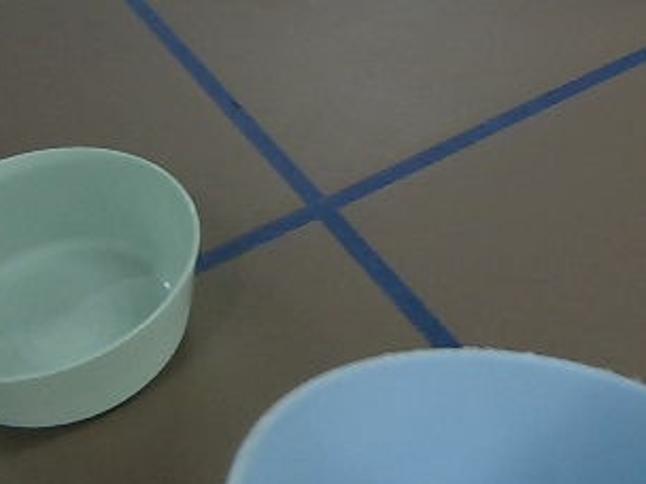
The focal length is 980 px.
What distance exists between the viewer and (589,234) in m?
0.427

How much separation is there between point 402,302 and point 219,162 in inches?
4.98

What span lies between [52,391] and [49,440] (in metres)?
0.027

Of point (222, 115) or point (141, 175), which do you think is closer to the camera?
point (141, 175)

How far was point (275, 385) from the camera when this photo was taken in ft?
1.269

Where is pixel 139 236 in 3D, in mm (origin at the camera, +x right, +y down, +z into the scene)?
(-80, -3, 436)

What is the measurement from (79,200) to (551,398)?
28.8cm

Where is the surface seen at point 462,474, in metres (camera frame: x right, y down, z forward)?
(0.028, 0.046, 0.202)

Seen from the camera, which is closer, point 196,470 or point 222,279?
point 196,470

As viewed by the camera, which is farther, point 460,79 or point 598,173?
point 460,79

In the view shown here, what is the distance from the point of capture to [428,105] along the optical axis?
500mm

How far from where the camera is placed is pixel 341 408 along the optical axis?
0.192 m

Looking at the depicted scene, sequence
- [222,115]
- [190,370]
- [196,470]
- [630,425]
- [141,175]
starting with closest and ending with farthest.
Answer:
[630,425] < [196,470] < [190,370] < [141,175] < [222,115]

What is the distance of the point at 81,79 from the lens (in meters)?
0.536

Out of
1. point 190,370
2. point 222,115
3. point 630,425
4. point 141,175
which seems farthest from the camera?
point 222,115

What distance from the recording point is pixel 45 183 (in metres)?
0.434

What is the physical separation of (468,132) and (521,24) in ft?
0.333

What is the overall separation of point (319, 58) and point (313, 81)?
22 mm

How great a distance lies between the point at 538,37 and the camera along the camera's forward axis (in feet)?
1.752

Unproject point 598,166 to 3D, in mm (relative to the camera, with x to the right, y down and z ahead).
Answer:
(130, -35, 456)

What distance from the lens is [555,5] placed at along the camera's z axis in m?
0.555

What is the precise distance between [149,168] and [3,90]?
0.156m

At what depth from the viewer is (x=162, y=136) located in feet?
1.634
